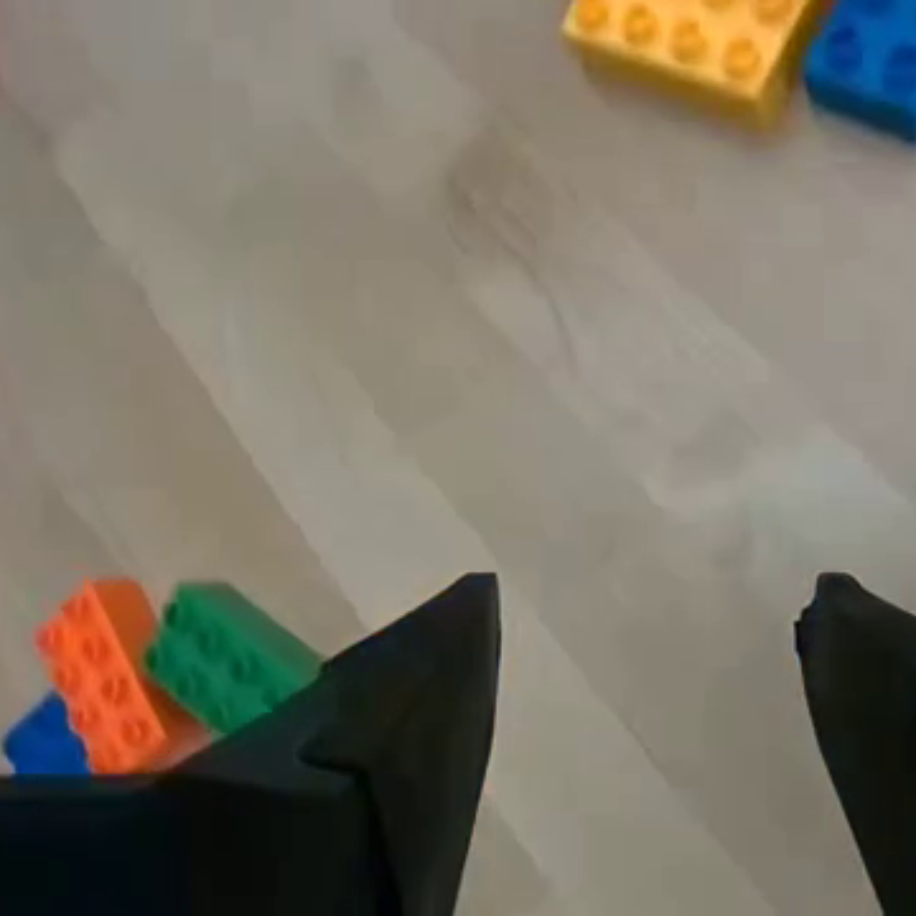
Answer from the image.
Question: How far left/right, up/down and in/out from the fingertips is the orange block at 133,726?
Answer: To get to the orange block at 133,726: 15.3 centimeters to the left, 11.5 centimeters down and 12.0 centimeters forward.

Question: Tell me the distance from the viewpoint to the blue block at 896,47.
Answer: Depth: 19.4 centimeters.

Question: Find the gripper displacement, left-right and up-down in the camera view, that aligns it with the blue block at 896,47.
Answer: Adjust 6.5 centimeters to the right and 8.0 centimeters up.

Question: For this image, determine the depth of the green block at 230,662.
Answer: Depth: 25.1 centimeters.

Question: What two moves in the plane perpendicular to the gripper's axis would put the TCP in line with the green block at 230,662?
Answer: The alignment correction needed for the green block at 230,662 in the gripper frame is 11.7 centimeters to the left and 8.9 centimeters down.

